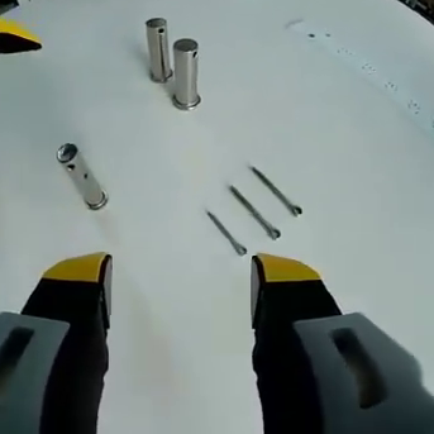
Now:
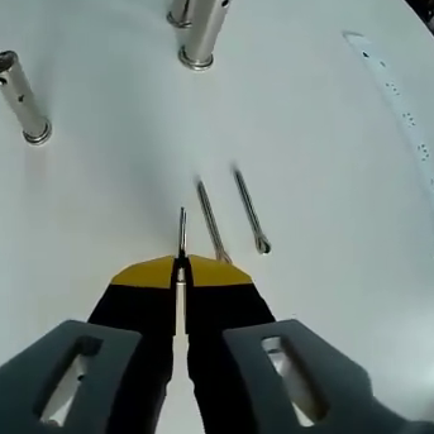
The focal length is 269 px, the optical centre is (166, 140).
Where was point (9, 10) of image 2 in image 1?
[19, 116]
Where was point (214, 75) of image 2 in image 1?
[206, 107]
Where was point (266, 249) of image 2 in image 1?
[299, 212]
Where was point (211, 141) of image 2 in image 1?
[226, 155]
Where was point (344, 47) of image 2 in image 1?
[294, 37]
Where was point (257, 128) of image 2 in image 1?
[254, 132]
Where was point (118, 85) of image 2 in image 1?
[140, 143]
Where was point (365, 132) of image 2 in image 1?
[336, 96]
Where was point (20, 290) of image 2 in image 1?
[133, 320]
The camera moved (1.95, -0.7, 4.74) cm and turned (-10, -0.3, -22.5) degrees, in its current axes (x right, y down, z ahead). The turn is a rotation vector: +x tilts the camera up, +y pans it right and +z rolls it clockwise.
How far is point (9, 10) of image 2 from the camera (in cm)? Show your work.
In image 1: (19, 116)
Lens distortion: too large to triangulate
Depth by eye ~ 19.8 cm
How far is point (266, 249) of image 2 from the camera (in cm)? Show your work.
In image 1: (299, 212)
Lens distortion: too large to triangulate
Depth by eye ~ 13.7 cm
